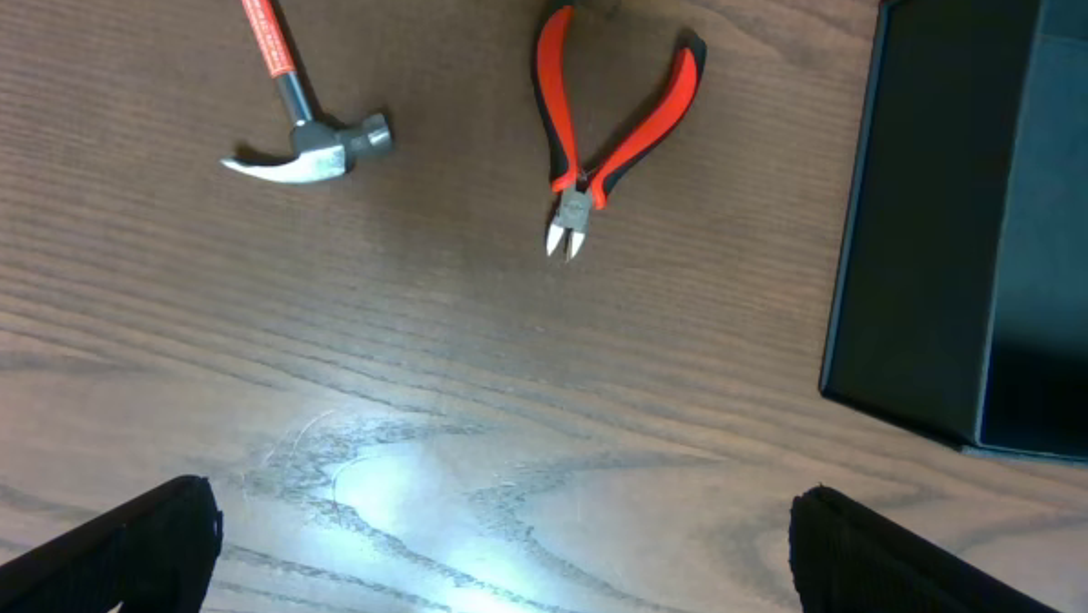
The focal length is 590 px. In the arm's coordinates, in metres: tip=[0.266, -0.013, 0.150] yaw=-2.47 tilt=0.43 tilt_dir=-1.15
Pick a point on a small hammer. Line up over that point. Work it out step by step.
Small hammer: pixel (328, 146)
Spot straight below the gripper: (465, 368)
Offset right in the picture ≈ -0.054 m
Offset up in the picture ≈ 0.091 m
Picture right, in the arm's axes = (cos(yaw), sin(yaw)) = (cos(-2.47), sin(-2.47)) = (-0.783, -0.622)
Picture up, in the arm's axes = (-sin(yaw), cos(yaw)) = (0.622, -0.783)
Move = offset right * picture right + offset up * picture up = -0.054 * (-0.783, -0.622) + 0.091 * (0.622, -0.783) = (0.099, -0.038) m
Goal = tip + move = (0.266, -0.013) + (0.099, -0.038) = (0.365, -0.051) m
Length of the move = sqrt(0.099^2 + (-0.038)^2) = 0.106 m
Lined up before moving (within 0.02 m)? 0.106 >= 0.02, so no
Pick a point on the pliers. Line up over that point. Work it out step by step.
Pliers: pixel (584, 187)
Spot straight below the gripper: (465, 368)
Offset right in the picture ≈ 0.049 m
Offset up in the picture ≈ 0.077 m
Picture right, in the arm's axes = (cos(yaw), sin(yaw)) = (cos(-2.47), sin(-2.47)) = (-0.783, -0.622)
Picture up, in the arm's axes = (-sin(yaw), cos(yaw)) = (0.622, -0.783)
Move = offset right * picture right + offset up * picture up = 0.049 * (-0.783, -0.622) + 0.077 * (0.622, -0.783) = (0.010, -0.091) m
Goal = tip + move = (0.266, -0.013) + (0.010, -0.091) = (0.276, -0.104) m
Length of the move = sqrt(0.010^2 + (-0.091)^2) = 0.092 m
Lined up before moving (within 0.02 m)? 0.092 >= 0.02, so no
